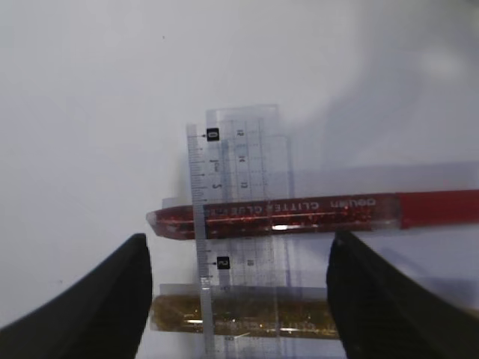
- forward reach from the gripper tips to the red glitter-glue pen at (314, 213): 2.1 cm.
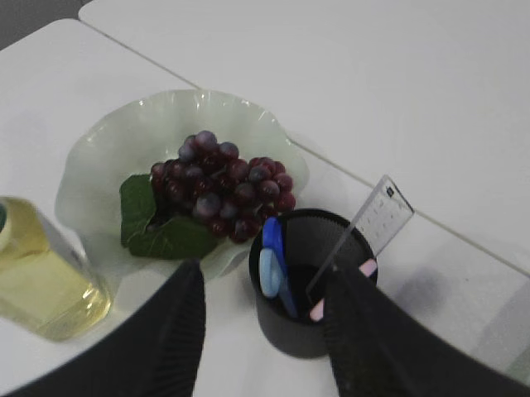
- forward reach from the gripper tips to the blue-handled scissors at (272, 265): 9.9 cm.
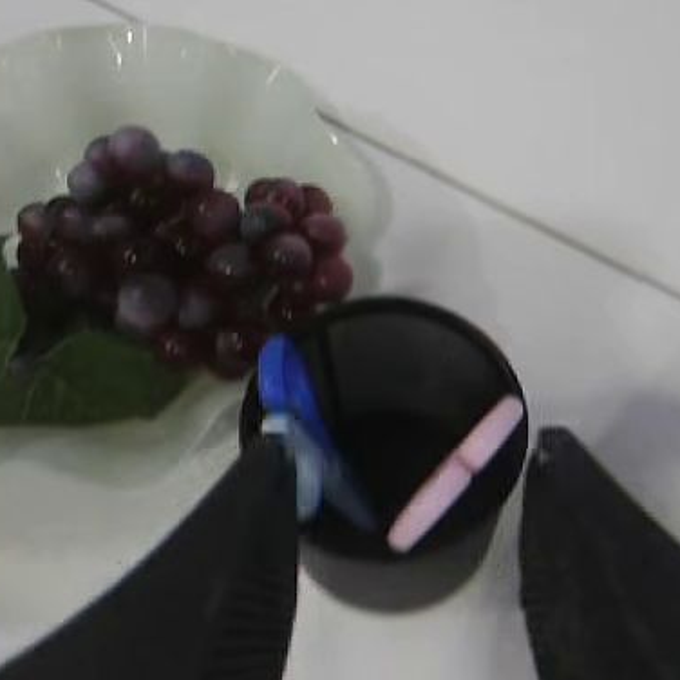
- forward reach from the gripper tips to the scissors at (299, 391): 11.6 cm.
